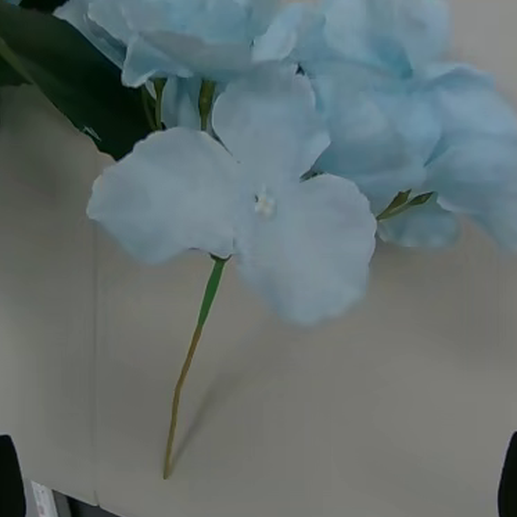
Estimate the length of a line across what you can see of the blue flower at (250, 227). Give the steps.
Actual size: about 5.1 cm
Edge pixels: (185, 127), (311, 321)
Size in pixels = sqrt((311 - 185)^2 + (321 - 127)^2) = 231 px
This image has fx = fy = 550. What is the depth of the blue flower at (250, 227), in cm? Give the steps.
Distance from the camera = focal length * actual size / size in pixels = 550 * 5.1 / 231 = 12.1 cm
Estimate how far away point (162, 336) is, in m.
0.294
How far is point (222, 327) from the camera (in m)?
0.280
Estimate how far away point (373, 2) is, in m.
0.155
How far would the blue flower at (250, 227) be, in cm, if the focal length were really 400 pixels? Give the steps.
Distance from the camera = focal length * actual size / size in pixels = 400 * 5.1 / 231 = 8.8 cm
